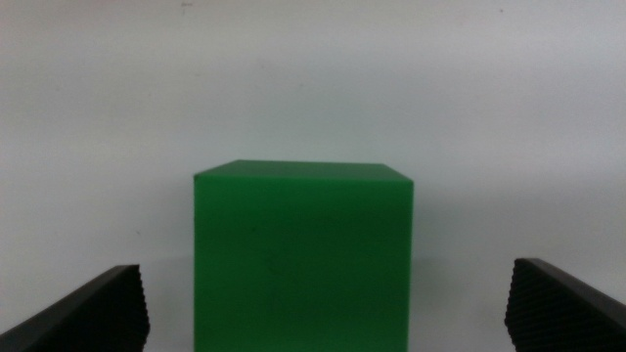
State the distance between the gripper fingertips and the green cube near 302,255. Close to 1.7cm.
